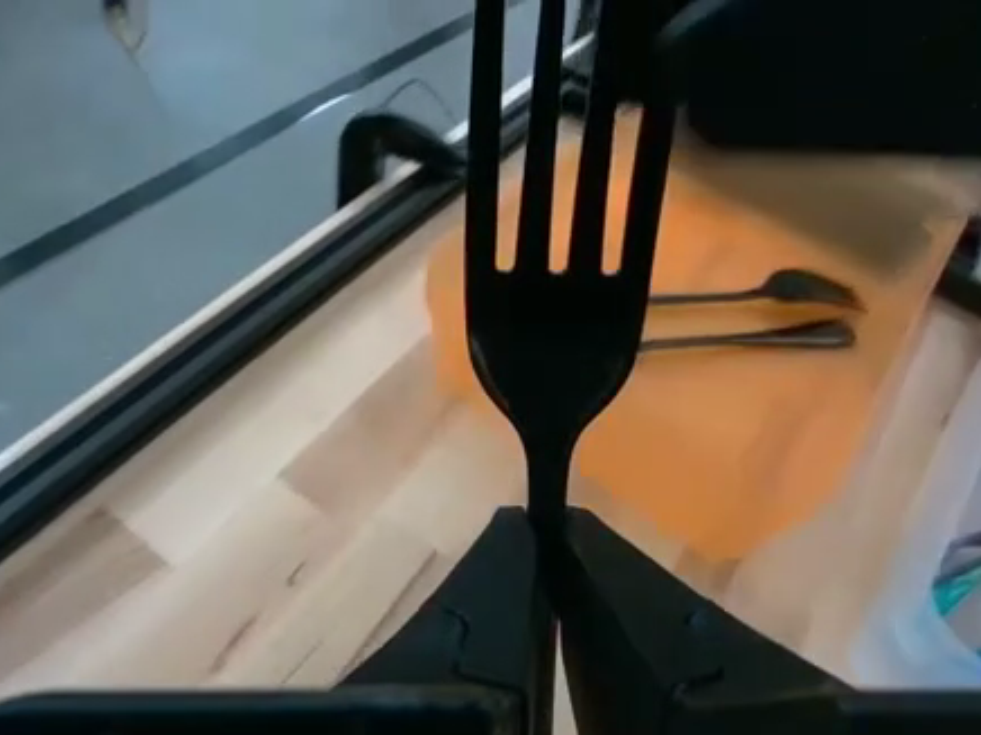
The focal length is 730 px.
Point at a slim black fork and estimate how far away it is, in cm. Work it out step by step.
Position in the image: (554, 322)
Edges: (466, 270), (648, 276)
Apparent span = √((648 − 466)² + (276 − 270)²) = 182 px
Real span ≈ 2.4 cm
Depth = focal length × real span / apparent span = 730 × 2.4 / 182 = 9.6 cm
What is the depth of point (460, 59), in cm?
220.4
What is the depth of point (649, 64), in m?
0.083
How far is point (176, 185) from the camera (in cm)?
169.9
